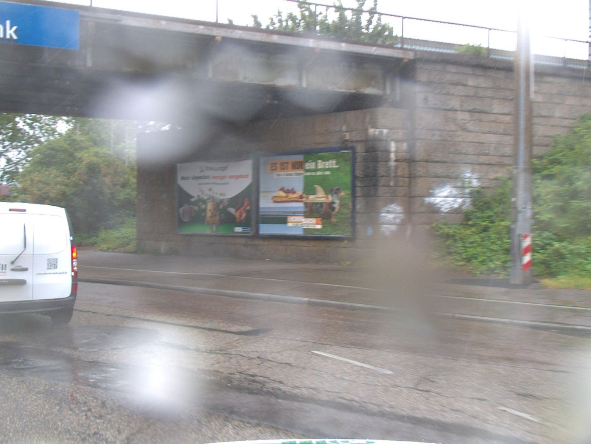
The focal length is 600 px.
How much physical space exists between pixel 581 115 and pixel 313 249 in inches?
405

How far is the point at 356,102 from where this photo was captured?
20176mm

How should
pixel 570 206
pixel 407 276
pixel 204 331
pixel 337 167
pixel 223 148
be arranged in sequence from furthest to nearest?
pixel 223 148 → pixel 337 167 → pixel 570 206 → pixel 407 276 → pixel 204 331

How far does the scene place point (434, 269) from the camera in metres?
17.0

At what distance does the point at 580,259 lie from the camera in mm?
15081

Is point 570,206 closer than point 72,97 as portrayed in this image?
Yes

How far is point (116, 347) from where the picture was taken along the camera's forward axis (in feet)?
24.9

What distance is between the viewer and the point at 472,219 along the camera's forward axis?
60.2 ft

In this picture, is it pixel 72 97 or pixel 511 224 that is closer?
pixel 511 224

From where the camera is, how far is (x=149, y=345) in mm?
7651

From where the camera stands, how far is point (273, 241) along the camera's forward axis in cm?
2041

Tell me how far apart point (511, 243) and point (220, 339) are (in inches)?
436

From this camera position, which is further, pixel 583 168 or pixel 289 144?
pixel 289 144

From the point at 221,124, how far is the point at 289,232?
4.74 meters

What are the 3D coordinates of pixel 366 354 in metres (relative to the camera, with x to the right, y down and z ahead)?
(0.87, 1.54, 7.30)

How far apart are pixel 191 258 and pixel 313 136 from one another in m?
6.05

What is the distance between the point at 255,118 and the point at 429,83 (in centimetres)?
698

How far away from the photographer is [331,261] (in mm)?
19093

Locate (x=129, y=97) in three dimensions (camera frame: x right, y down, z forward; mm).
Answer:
(-5476, -3908, 19602)

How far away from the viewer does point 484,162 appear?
1916 cm

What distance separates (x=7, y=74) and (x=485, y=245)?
1529 cm

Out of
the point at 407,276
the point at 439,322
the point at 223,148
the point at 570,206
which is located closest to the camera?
the point at 439,322

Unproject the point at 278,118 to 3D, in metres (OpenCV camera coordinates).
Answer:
(-0.60, -3.52, 21.36)
